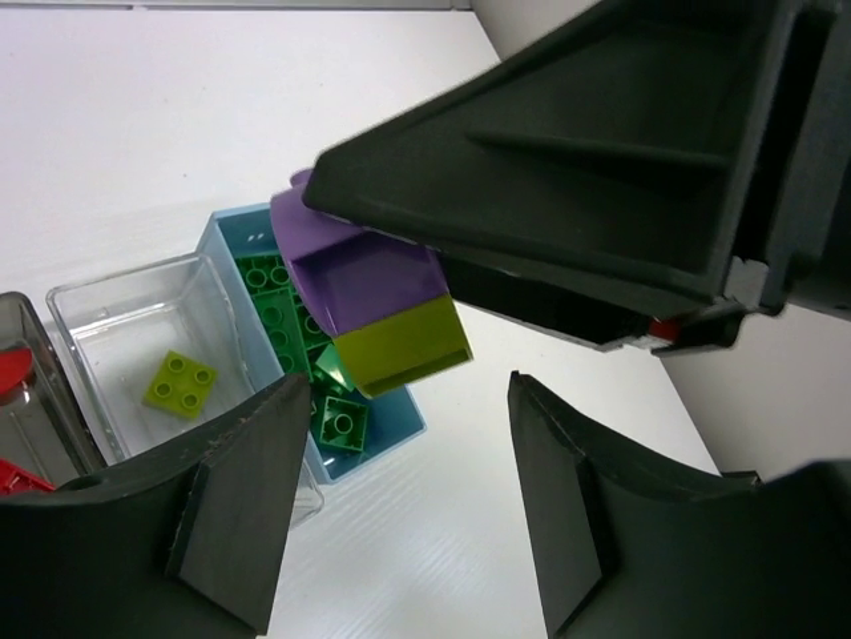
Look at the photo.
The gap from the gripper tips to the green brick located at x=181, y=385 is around 21.1 cm.
